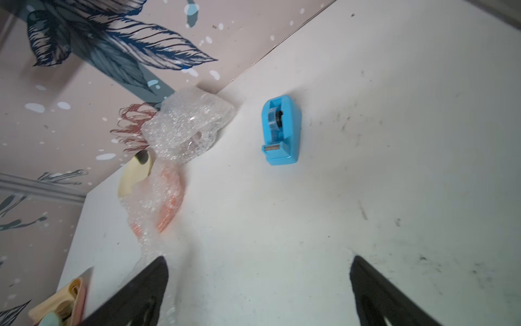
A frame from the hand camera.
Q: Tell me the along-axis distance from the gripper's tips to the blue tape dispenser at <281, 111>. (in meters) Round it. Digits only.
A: 0.23
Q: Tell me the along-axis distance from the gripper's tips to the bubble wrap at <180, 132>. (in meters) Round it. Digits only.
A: 0.30
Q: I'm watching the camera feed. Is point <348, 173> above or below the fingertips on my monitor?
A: above
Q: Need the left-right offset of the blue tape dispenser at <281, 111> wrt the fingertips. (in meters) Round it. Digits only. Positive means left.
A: -0.03
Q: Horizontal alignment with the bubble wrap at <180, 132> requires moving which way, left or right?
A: left
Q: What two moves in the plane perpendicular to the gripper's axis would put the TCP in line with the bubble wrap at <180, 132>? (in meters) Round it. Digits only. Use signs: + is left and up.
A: 0.17, -0.03
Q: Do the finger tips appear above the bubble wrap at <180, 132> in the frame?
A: no
